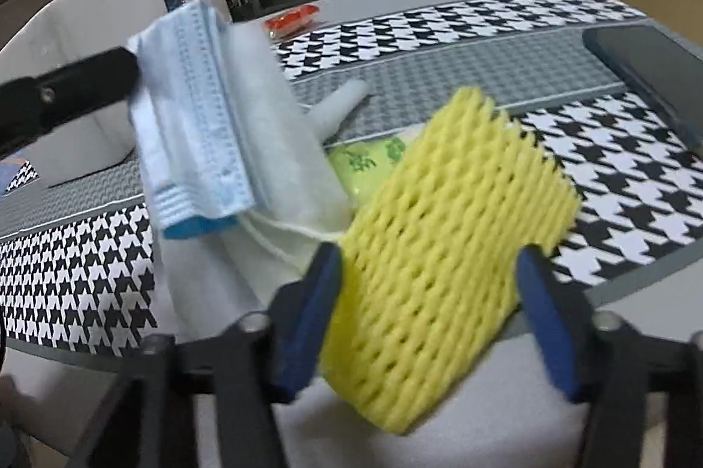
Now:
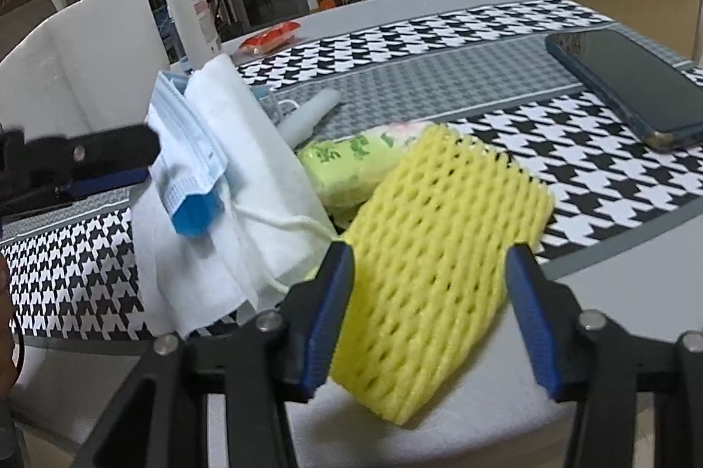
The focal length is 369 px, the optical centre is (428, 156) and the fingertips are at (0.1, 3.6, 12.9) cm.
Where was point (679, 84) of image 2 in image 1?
out of view
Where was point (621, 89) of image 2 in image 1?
[666, 92]
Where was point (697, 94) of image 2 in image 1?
out of view
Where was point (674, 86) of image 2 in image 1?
out of view
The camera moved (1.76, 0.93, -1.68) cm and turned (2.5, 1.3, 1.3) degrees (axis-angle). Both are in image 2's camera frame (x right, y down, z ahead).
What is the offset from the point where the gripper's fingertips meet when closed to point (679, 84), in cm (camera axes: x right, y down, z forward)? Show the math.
In image 1: out of view, so can't triangulate
Estimated depth: about 21.1 cm
Right of the camera: about 17.5 cm
Down from the camera: about -5.0 cm
From the fingertips = (right, down, depth) - fingertips = (17.5, -5.0, 21.1) - (0.1, 3.6, 12.9) = (17.4, -8.6, 8.2) cm
Between the fingers? no
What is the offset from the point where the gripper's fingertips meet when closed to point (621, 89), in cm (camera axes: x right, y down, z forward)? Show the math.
In image 1: (666, 92)
Lens distortion: too large to triangulate
Estimated depth: about 21.3 cm
Right of the camera: about 12.5 cm
Down from the camera: about -4.3 cm
From the fingertips = (right, down, depth) - fingertips = (12.5, -4.3, 21.3) - (0.1, 3.6, 12.9) = (12.4, -7.9, 8.4) cm
Between the fingers? no
